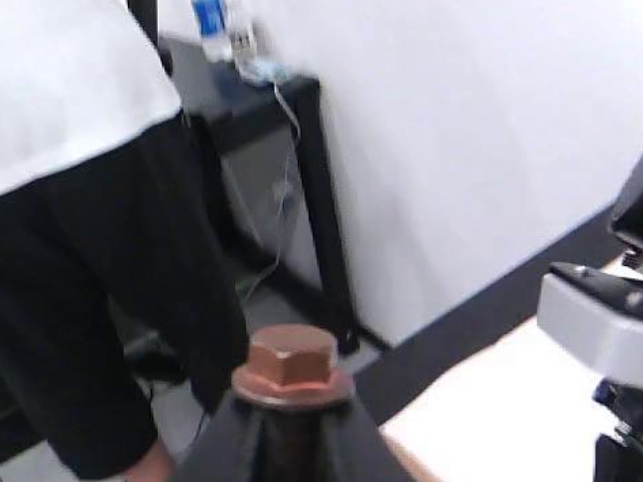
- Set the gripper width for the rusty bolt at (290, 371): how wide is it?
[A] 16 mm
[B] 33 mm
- A
